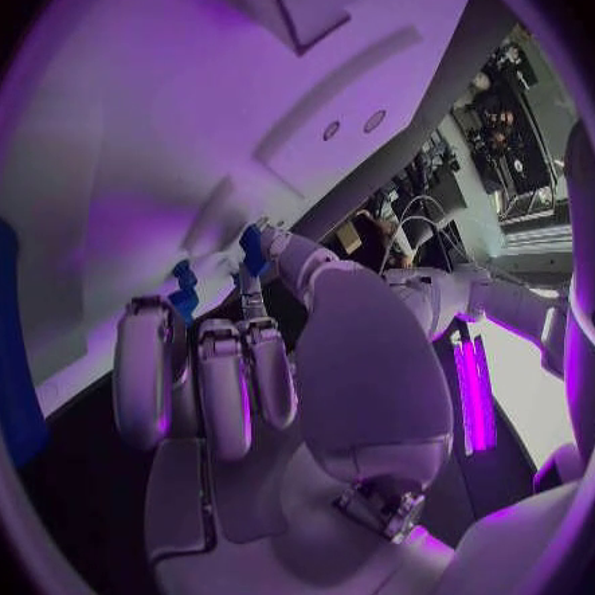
Question: Figure out whether pixel (348, 143) or pixel (153, 242) is nearer the camera.
Answer: Pixel (153, 242) is nearer.

Question: Figure out whether pixel (337, 151) or pixel (191, 246) is nearer the camera.
Answer: Pixel (191, 246) is nearer.

Question: Figure out whether pixel (169, 293) or pixel (320, 124) is nearer the camera.
Answer: Pixel (320, 124) is nearer.

Question: Checking: how far is pixel (156, 163) from my camera right now? Roughly is fine.
Answer: Somewhere near 5 centimeters.

Question: Between pixel (169, 293) and pixel (191, 246), what's the distance? Roughly is fine.
Answer: Around 6 centimeters.

Question: How far do you reckon pixel (320, 124) is from pixel (337, 151)? Roughly is fine.
Answer: Somewhere around 5 centimeters.

